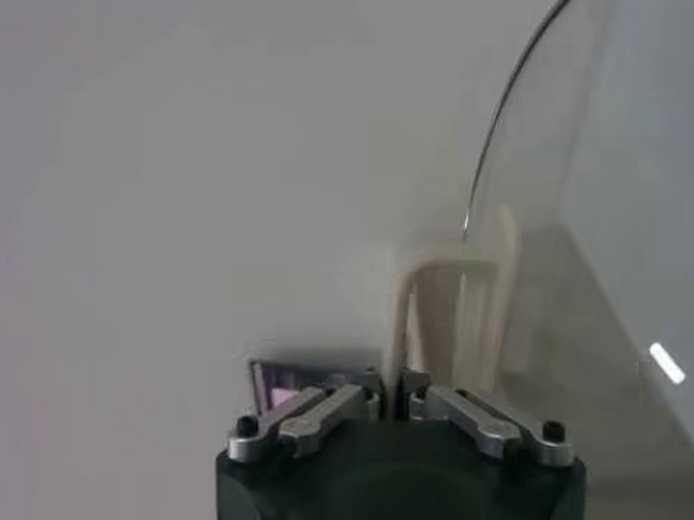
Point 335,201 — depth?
0.628 m.
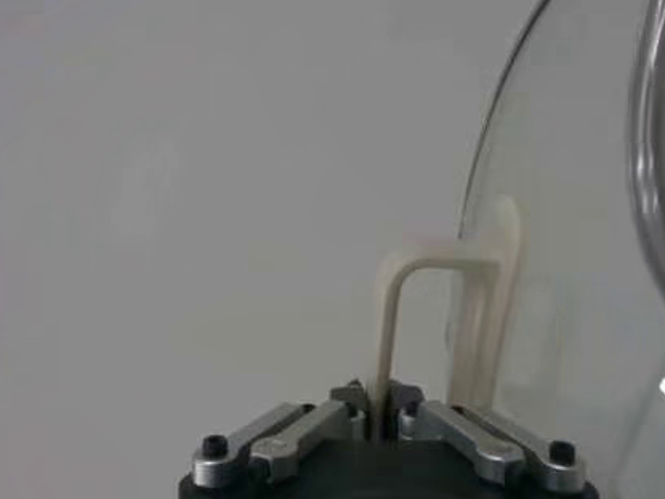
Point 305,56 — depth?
0.457 m.
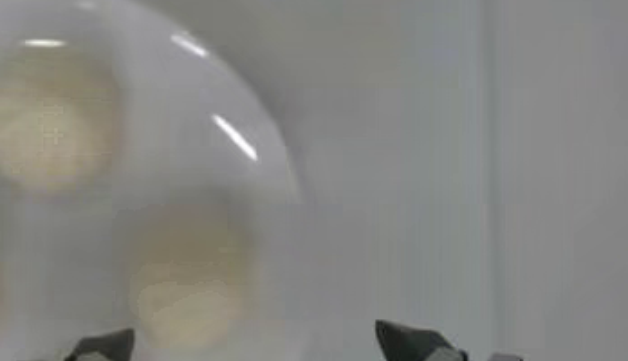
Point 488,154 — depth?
0.547 m.
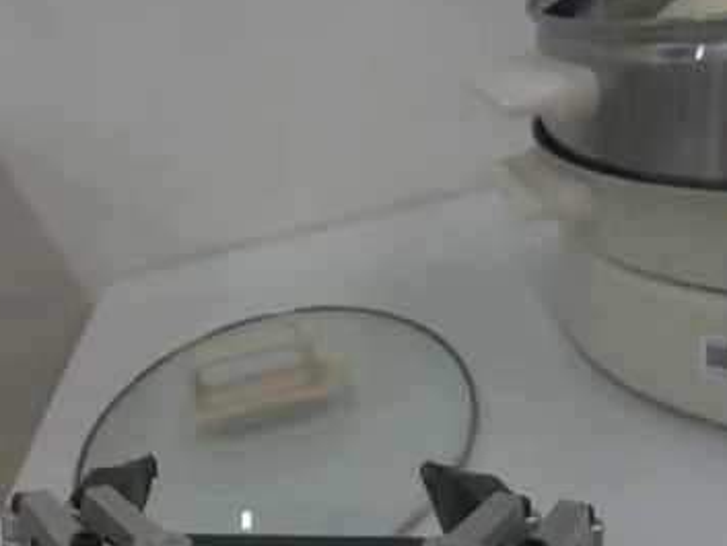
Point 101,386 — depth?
0.553 m.
